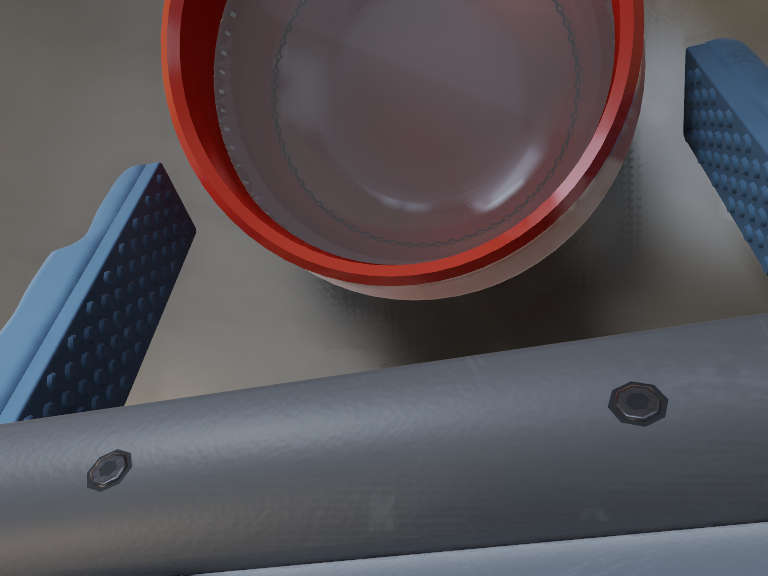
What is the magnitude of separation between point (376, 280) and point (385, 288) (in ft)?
0.057

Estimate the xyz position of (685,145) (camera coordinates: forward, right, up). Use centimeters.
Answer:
(18.9, 8.3, 3.9)

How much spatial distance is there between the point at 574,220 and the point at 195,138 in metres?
0.081

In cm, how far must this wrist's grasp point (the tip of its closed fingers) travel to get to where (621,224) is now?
7.6

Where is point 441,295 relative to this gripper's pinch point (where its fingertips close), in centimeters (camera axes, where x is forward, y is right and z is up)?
(1.1, 0.7, -3.2)

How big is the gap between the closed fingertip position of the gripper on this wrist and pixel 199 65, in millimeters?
49

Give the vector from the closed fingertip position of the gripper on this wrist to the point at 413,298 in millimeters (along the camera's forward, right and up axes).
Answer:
(13, 0, -33)

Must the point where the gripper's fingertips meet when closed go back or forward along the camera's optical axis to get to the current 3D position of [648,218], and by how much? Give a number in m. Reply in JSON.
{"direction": "forward", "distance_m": 0.043}

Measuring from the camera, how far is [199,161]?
137 mm

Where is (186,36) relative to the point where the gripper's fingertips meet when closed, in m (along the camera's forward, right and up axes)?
(-0.010, -0.047, 0.021)

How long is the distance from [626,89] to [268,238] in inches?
2.83

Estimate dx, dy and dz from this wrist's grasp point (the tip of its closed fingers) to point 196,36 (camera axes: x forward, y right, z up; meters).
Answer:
(-0.005, -0.046, 0.022)

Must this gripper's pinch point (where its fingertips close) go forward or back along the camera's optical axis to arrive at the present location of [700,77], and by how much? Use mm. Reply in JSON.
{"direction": "back", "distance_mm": 23}

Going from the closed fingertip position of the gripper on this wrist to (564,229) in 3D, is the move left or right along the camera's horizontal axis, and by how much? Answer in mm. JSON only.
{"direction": "right", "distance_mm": 32}

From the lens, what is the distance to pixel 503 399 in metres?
0.063

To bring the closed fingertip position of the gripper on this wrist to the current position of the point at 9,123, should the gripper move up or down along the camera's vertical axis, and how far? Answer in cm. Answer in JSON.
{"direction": "up", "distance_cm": 2.3}

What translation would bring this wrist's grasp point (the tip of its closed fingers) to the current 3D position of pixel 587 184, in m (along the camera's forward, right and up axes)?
(-0.024, 0.031, -0.011)

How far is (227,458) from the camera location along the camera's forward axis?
6.5cm

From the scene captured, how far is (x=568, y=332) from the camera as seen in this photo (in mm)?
199

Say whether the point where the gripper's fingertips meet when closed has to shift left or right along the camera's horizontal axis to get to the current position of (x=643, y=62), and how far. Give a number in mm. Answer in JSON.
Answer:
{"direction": "right", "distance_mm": 48}
